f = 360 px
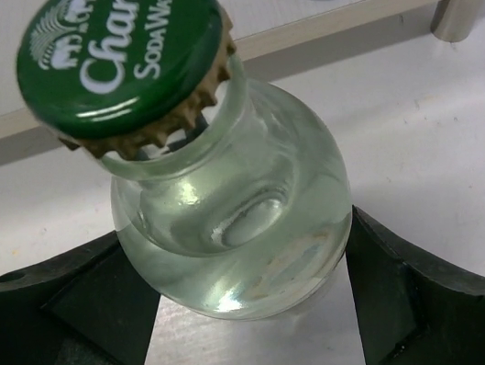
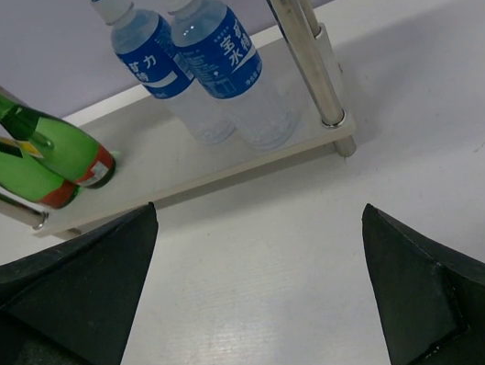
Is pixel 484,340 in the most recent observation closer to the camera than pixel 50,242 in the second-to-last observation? Yes.
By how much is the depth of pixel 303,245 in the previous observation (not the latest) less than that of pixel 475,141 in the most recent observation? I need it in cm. 28.3 cm.
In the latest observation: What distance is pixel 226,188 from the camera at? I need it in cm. Around 51.2 cm.
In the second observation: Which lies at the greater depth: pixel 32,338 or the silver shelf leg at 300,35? The silver shelf leg at 300,35.
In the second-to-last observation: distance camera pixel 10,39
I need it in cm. Around 21.3 cm.
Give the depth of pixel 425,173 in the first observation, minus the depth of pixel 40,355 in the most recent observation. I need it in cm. 11.1 cm.
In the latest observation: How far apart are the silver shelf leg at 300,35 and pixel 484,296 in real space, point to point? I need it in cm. Around 28.0 cm.
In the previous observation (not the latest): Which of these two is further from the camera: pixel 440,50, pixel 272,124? Pixel 440,50.
